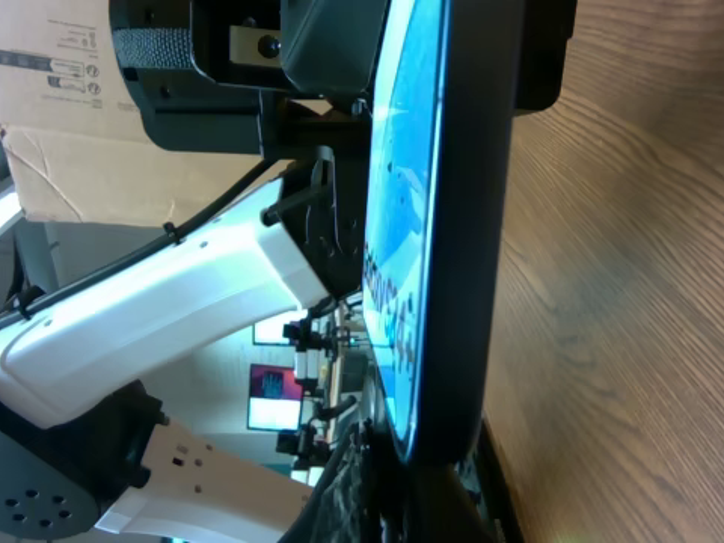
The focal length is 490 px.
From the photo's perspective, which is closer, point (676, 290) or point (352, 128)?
point (352, 128)

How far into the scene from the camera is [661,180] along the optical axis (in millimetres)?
291

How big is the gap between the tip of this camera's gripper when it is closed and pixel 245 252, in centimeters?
16.4

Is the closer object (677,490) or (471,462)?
(677,490)

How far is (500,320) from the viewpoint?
53.8cm

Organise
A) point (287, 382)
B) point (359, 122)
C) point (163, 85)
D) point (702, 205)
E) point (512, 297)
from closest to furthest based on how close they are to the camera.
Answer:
point (163, 85)
point (359, 122)
point (702, 205)
point (512, 297)
point (287, 382)

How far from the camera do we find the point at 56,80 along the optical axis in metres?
0.737

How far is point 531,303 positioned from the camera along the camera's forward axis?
18.22 inches

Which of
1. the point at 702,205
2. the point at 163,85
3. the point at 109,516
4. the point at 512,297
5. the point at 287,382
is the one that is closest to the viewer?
the point at 163,85

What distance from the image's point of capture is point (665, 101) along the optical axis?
0.953ft

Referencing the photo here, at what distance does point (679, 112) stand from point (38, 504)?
0.443 metres

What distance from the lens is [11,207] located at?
126.65 inches

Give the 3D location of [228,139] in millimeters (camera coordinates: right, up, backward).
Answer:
(-58, 58, -219)

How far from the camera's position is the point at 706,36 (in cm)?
26.1

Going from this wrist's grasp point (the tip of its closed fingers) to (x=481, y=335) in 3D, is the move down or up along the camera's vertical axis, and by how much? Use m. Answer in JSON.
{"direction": "up", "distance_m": 0.028}

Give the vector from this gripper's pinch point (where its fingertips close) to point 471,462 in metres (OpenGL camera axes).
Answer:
(0.111, -0.173, -0.430)

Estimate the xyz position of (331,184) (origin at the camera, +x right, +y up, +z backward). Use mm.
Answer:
(-13, 39, -223)

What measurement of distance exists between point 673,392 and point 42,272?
451.7cm

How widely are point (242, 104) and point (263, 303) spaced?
0.322 ft

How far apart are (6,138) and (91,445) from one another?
666 millimetres

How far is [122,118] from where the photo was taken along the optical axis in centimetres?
76.3

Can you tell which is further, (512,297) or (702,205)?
(512,297)

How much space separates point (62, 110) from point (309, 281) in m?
0.703

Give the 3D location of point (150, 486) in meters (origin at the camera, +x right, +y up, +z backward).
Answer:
(-0.135, -0.138, -0.326)

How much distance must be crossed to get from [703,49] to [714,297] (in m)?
0.143

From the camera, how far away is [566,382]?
0.390 metres

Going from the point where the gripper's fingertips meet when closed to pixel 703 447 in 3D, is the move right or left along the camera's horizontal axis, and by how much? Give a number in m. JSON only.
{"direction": "right", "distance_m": 0.176}
